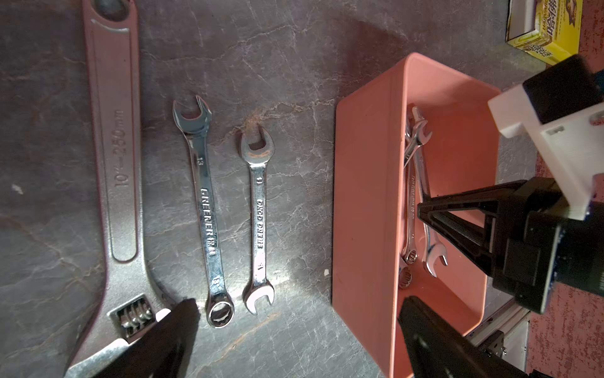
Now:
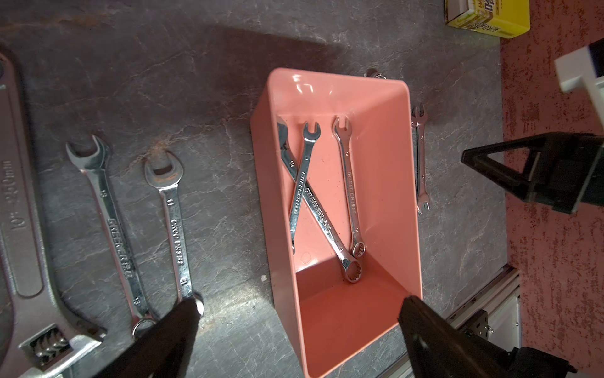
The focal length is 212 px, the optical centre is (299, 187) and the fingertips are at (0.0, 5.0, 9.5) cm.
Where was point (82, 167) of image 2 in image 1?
[185, 130]
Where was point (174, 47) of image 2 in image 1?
[280, 18]
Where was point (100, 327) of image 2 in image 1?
[177, 303]
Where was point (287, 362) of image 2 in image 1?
[335, 362]
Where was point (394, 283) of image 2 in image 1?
[451, 296]
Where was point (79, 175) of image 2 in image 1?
[179, 138]
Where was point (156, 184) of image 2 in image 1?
[249, 159]
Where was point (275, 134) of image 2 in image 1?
[403, 123]
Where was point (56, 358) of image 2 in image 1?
[140, 331]
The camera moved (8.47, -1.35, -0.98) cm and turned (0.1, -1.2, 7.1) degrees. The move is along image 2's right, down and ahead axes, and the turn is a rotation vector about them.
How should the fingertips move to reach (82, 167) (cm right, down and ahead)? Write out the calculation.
Match in image 1: (185, 130)
Lens distortion: small
With the camera's turn undone = (185, 130) rotated by (-0.1, 1.2, -7.1) degrees = (185, 145)
Parallax in x = 185 - 82 = 103 px
Pixels from centre = 185 - 299 = -114 px
Depth = (focal length * move right - pixels from centre * move ahead) / parallax = (212 * 8.47 - (-114) * (-0.98)) / 103 = (1795.64 - 111.72) / 103 = 1683.92 / 103 = 16.3 cm
Right of the camera: about -16.8 cm
Down from the camera: about -1.4 cm
Offset = (right, down, depth) - fingertips = (-16.8, -1.4, 16.3) - (0.0, 5.0, 9.5) = (-16.8, -6.4, 6.8) cm
Is that point where the fingertips would close? no
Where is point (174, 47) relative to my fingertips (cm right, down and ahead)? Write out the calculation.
Match in image 1: (280, 18)
Lens distortion: small
With the camera's turn undone = (280, 18) rotated by (-0.1, 1.2, -7.1) degrees = (264, 22)
Parallax in x = 264 - 174 = 90 px
Pixels from centre = 264 - 299 = -35 px
Depth = (focal length * move right - pixels from centre * move ahead) / parallax = (212 * 8.47 - (-35) * (-0.98)) / 90 = (1795.64 - 34.3) / 90 = 1761.34 / 90 = 19.6 cm
Right of the camera: about -11.6 cm
Down from the camera: about -12.1 cm
Offset = (right, down, depth) - fingertips = (-11.6, -12.1, 19.6) - (0.0, 5.0, 9.5) = (-11.6, -17.1, 10.1) cm
Is that point where the fingertips would close? no
